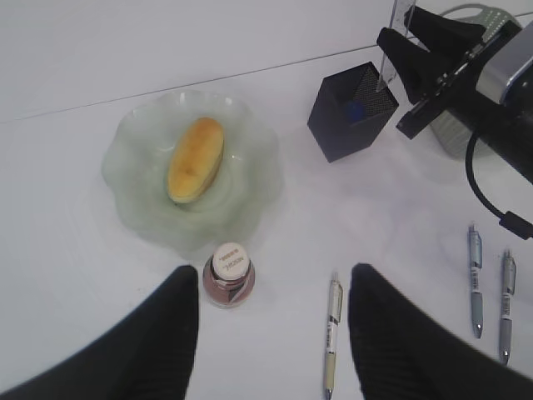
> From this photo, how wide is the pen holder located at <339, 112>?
To fit around the pen holder located at <339, 112>, the fingers should spread 12.2cm.
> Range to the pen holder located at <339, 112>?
The estimated depth of the pen holder located at <339, 112> from the camera is 49.3cm.
